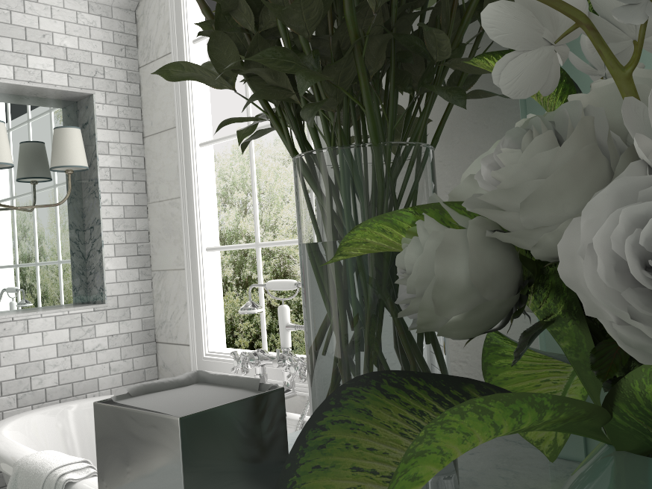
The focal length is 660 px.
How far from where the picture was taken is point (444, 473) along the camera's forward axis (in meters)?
0.56

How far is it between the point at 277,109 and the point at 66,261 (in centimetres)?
312

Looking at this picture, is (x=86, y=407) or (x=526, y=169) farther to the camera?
(x=86, y=407)

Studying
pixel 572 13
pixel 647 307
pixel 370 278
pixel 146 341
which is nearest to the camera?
pixel 647 307

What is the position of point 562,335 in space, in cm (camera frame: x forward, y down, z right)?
(40, 5, 14)

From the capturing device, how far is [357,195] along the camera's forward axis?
1.79 feet

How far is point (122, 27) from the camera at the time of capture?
3519 mm

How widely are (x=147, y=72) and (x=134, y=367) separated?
1.57m

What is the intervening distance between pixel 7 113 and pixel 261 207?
751cm

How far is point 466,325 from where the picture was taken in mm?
369

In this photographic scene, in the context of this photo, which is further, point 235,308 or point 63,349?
point 235,308

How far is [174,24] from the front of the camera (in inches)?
131

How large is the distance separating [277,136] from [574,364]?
33.4 ft

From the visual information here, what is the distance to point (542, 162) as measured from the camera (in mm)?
328

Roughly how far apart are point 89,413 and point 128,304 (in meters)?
0.67

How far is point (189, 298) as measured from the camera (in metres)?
3.32

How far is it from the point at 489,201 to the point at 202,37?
3.11 meters

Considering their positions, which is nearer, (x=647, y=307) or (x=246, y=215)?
(x=647, y=307)

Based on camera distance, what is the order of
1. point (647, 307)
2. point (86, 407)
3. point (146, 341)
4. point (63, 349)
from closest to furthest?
1. point (647, 307)
2. point (86, 407)
3. point (63, 349)
4. point (146, 341)

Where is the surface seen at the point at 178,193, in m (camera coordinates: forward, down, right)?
(3.36, -0.26, -0.75)

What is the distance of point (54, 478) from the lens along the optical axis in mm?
1862

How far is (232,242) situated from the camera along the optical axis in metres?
11.3

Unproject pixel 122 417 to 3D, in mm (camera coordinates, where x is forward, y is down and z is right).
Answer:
(534, 140, -164)
